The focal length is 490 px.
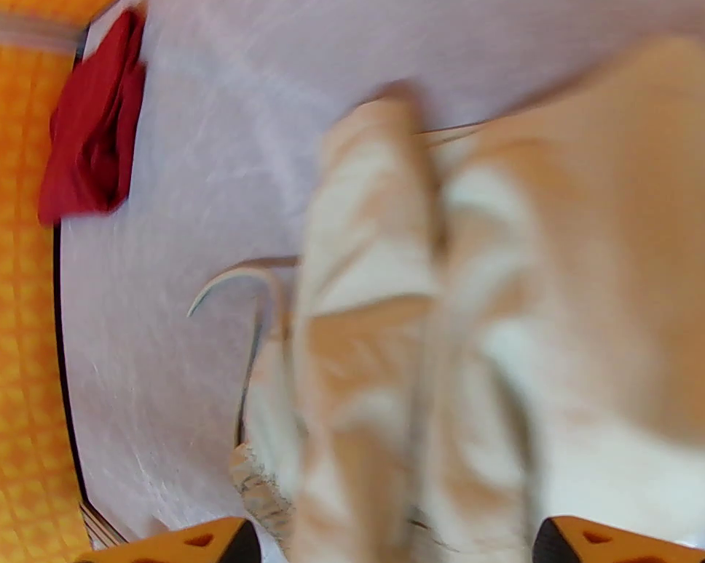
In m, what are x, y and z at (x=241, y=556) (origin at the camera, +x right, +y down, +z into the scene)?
(-0.021, 0.051, 0.078)

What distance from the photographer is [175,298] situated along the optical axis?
37.4 cm

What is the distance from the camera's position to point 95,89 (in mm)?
439

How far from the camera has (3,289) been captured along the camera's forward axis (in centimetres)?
54.5

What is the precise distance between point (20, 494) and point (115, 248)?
461 mm

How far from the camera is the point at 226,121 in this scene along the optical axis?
33.1 cm

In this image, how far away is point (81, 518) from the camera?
2.064ft

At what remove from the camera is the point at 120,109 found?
415 millimetres

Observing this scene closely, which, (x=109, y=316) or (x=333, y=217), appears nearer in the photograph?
(x=333, y=217)

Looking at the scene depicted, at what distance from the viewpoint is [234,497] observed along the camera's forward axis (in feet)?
1.136

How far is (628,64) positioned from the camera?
175 mm

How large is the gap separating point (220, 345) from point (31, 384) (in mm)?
461

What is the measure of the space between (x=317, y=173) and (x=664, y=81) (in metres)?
0.193

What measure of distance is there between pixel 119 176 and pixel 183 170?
11.8 centimetres

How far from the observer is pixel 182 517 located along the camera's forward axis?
0.399 m

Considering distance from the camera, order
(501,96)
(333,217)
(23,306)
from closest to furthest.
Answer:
(501,96) → (333,217) → (23,306)

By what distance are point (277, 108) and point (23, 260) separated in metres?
0.507

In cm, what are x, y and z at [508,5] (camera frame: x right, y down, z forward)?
(7.6, -14.0, 20.7)

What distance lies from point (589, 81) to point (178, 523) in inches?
18.84

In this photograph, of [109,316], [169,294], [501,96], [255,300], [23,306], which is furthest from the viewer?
[23,306]

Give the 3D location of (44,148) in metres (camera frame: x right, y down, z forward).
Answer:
(-0.453, -0.193, 0.578)

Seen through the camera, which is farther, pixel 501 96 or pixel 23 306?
pixel 23 306
